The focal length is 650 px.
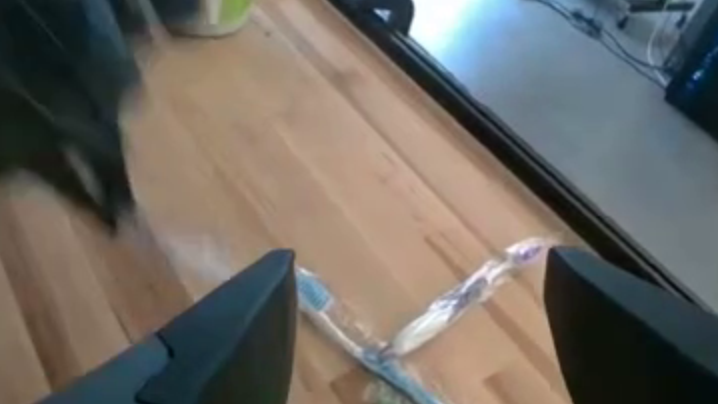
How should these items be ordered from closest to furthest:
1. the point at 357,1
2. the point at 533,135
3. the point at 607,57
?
1. the point at 357,1
2. the point at 533,135
3. the point at 607,57

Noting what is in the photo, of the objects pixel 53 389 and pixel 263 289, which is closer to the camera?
pixel 263 289

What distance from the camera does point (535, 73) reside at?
2783 millimetres

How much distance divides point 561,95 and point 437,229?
2376 millimetres

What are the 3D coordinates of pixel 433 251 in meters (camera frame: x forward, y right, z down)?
(0.486, 0.056, 0.036)

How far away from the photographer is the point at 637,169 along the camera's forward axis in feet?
8.00

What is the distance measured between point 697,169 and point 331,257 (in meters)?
2.53

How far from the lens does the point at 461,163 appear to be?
57.8 cm

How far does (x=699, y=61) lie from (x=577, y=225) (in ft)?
8.83

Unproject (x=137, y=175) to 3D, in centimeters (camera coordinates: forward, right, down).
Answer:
(45.8, -15.6, -2.0)

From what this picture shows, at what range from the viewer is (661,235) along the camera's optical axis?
7.132ft

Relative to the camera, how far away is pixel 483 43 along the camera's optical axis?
283.2 cm

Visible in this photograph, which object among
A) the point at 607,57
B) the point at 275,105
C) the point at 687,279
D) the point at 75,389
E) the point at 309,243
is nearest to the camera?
the point at 75,389

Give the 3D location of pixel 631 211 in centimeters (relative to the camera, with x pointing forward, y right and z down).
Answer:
(223.2, 94.6, 2.9)

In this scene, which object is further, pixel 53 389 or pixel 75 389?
pixel 53 389

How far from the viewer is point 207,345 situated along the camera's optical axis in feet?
0.23

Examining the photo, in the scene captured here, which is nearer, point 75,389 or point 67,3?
point 75,389

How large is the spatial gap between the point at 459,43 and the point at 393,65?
2202mm

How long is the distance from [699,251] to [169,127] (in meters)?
2.12

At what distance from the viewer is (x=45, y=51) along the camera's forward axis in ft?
0.74

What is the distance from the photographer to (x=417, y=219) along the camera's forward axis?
50.8 centimetres

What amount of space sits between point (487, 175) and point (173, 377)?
0.53m

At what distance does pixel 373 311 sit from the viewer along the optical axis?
43.0 centimetres
